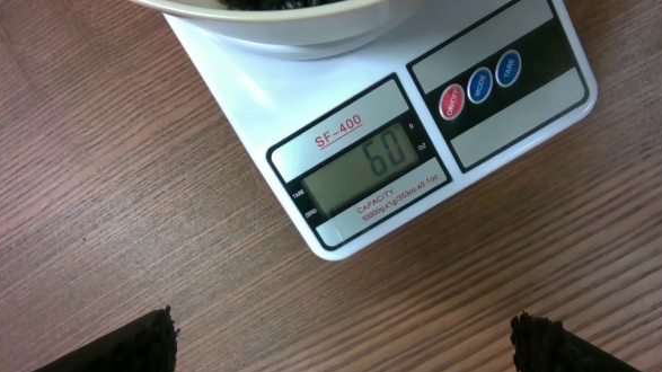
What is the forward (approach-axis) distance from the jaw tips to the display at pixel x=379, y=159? 86 millimetres.
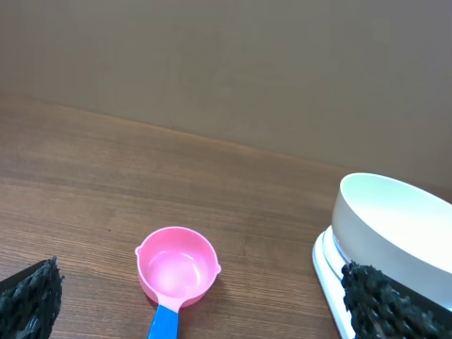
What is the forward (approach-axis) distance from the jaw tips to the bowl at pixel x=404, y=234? 234 millimetres.
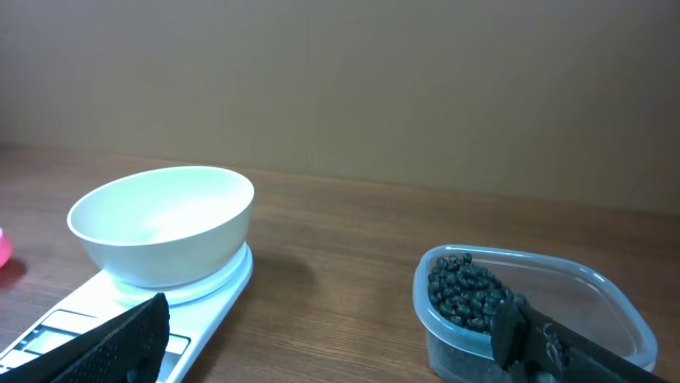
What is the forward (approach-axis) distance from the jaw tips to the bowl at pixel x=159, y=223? 273 millimetres.
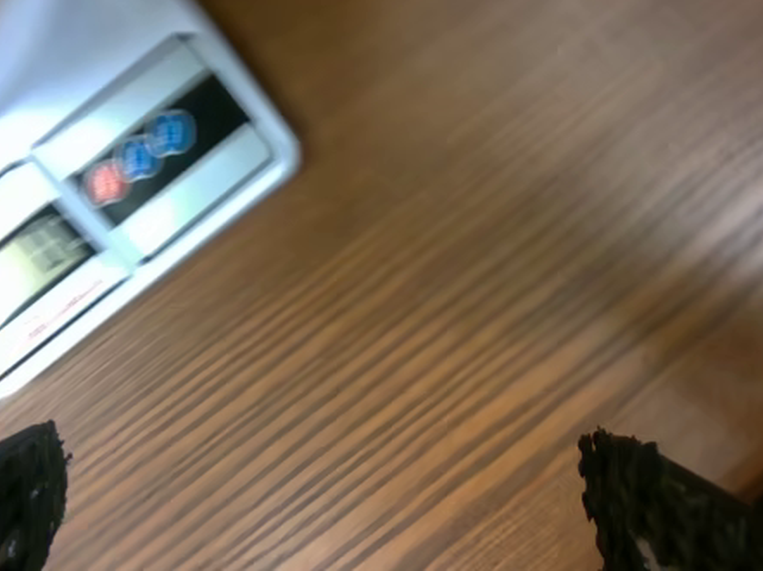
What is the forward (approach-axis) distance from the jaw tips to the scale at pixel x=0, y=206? 110 millimetres.
